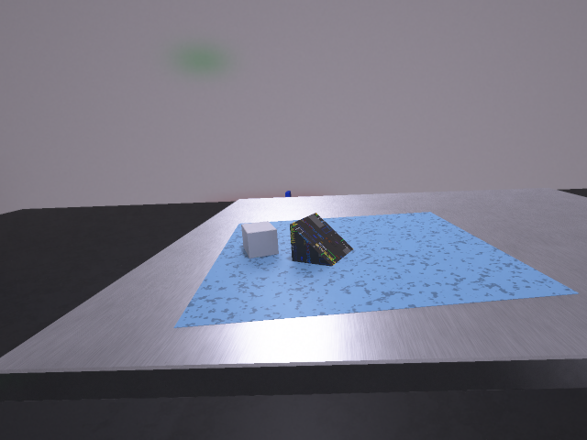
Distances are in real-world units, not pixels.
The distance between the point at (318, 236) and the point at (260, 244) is 86 millimetres.
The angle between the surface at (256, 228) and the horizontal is 2°.
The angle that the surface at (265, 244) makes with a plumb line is 0°.
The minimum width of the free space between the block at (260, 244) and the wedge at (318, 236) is 35 millimetres.
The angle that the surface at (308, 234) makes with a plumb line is 49°.
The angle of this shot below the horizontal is 13°.
